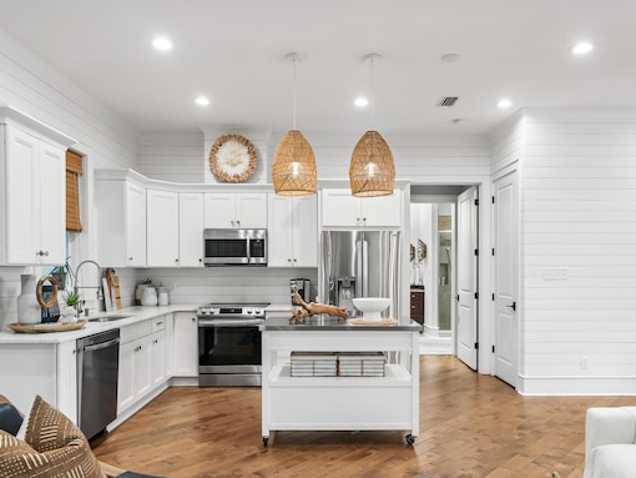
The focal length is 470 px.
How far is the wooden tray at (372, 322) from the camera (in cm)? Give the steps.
Edge pixels: (348, 322), (398, 322)
Actual size ≈ 38.2 cm
Size in the image = 398 − 348 = 50 px
Distance = focal length × actual size ÷ size in the image = 470 × 38.2 ÷ 50 = 359.1 cm
